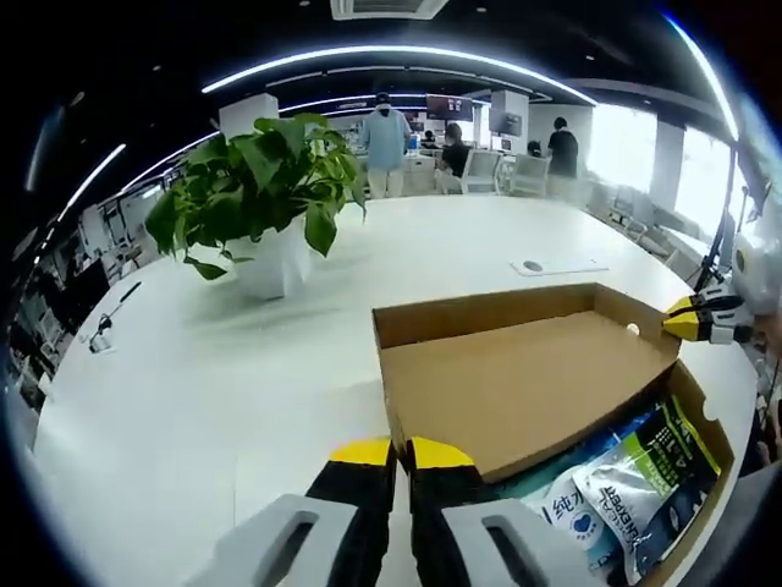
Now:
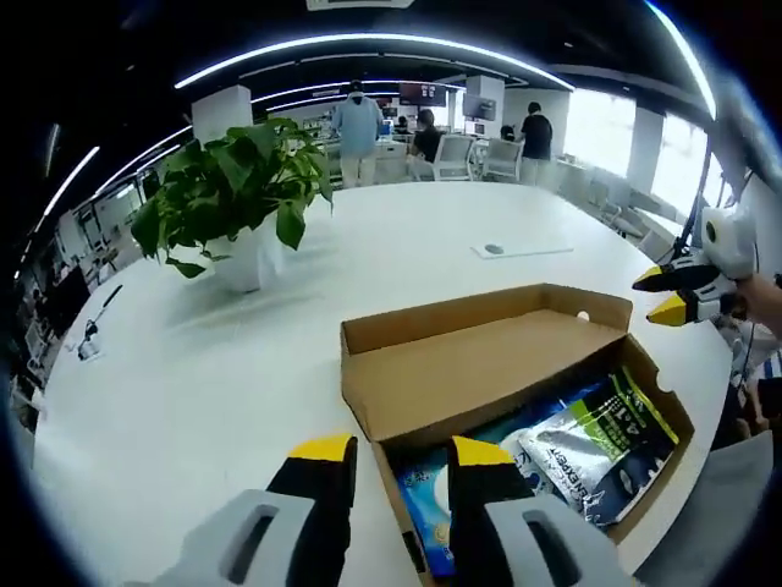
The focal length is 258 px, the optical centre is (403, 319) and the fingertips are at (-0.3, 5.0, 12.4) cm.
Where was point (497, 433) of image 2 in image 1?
[551, 471]
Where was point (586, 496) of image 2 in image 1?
[636, 537]
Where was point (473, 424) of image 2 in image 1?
[528, 463]
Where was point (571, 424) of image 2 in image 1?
[624, 461]
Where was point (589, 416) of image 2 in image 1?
[641, 450]
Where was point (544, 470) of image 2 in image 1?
[597, 511]
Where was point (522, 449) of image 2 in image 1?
[576, 489]
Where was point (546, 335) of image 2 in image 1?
[597, 346]
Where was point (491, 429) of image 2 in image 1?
[545, 467]
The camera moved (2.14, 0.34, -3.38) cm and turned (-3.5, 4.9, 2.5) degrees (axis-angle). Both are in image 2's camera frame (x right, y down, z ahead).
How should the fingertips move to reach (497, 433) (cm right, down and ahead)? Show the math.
Same point in image 1: (551, 471)
Lens distortion: too large to triangulate
Depth by eye ≈ 19.7 cm
Right of the camera ≈ 8.2 cm
Down from the camera ≈ 9.8 cm
Offset = (right, down, depth) - fingertips = (8.2, 9.8, 19.7) - (-0.3, 5.0, 12.4) = (8.5, 4.8, 7.3) cm
Is that point where the fingertips would close? no
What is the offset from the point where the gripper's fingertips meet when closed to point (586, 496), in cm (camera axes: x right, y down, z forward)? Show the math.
Same point in image 1: (636, 537)
Lens distortion: too large to triangulate
Depth by eye ≈ 12.4 cm
Right of the camera ≈ 14.0 cm
Down from the camera ≈ 13.5 cm
Offset = (right, down, depth) - fingertips = (14.0, 13.5, 12.4) - (-0.3, 5.0, 12.4) = (14.3, 8.5, 0.0) cm
Is that point where the fingertips would close? no
